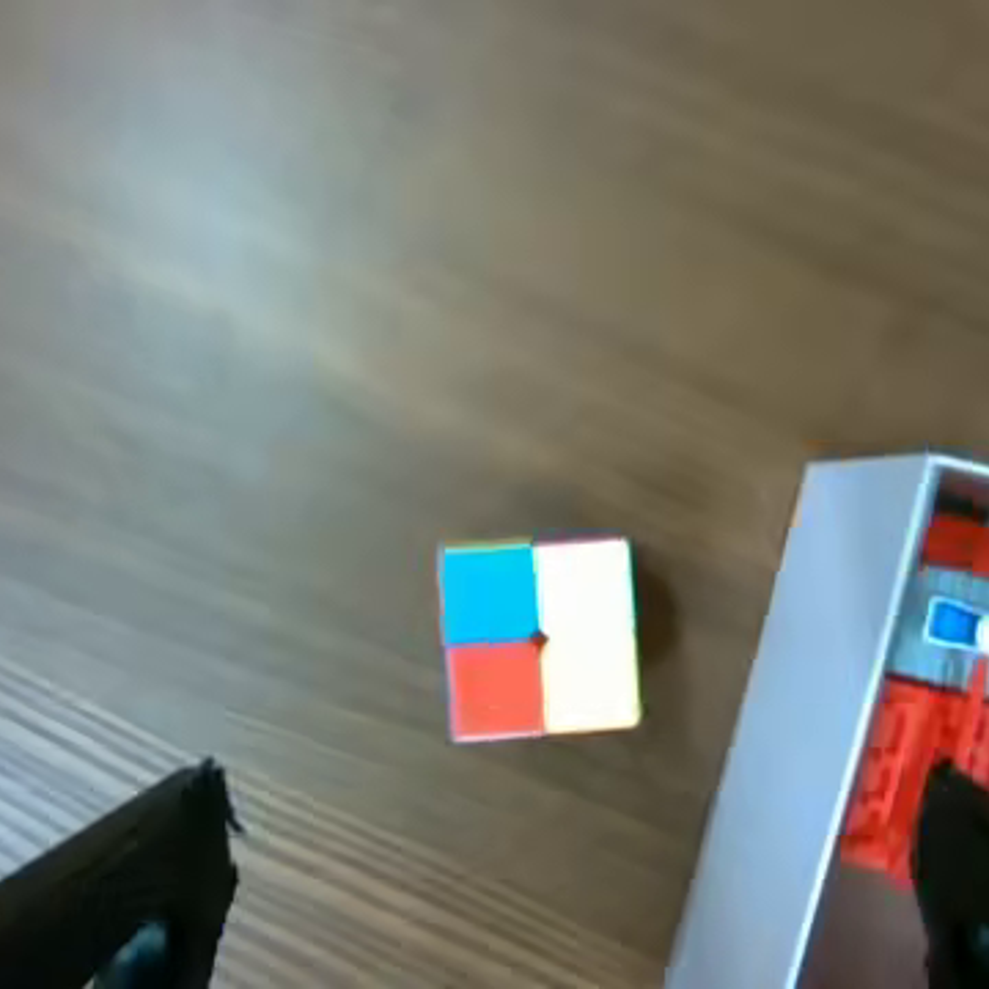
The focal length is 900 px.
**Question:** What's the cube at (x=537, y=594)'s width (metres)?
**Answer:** approx. 0.052 metres

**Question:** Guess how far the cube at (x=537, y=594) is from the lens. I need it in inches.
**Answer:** approx. 9.7 inches

